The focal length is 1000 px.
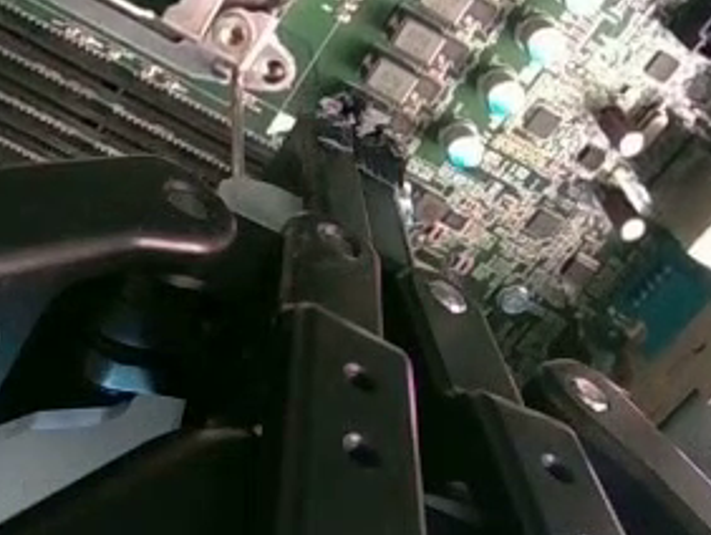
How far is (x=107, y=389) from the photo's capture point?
0.352 feet

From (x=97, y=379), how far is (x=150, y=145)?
0.12 meters

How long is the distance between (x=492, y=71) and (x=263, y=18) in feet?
0.17

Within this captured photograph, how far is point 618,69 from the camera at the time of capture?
0.22m

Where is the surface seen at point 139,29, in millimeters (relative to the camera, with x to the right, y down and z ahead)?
(-46, -51, 209)

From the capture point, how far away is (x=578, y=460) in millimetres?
99

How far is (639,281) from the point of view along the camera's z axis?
25.1 centimetres

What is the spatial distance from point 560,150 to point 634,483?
137 mm

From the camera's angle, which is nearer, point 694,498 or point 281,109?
point 694,498

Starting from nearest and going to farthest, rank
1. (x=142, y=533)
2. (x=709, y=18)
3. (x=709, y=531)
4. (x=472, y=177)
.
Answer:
(x=142, y=533)
(x=709, y=531)
(x=709, y=18)
(x=472, y=177)

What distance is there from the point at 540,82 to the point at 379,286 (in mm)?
112

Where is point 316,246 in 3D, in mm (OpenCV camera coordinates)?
(-5, -3, 123)

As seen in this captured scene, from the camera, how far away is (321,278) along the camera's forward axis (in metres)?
0.12

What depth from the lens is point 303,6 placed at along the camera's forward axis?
0.21m

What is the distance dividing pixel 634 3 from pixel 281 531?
0.571 ft

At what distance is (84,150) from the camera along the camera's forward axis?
22.2cm

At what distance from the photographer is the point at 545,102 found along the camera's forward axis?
0.23m

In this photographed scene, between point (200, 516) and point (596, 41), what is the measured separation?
169mm

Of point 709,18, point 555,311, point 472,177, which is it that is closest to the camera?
point 709,18

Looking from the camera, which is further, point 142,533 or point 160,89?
point 160,89

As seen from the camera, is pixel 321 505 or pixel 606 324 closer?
pixel 321 505

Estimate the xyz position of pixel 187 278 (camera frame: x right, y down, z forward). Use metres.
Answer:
(-0.018, 0.001, 0.109)

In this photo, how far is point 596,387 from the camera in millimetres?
121
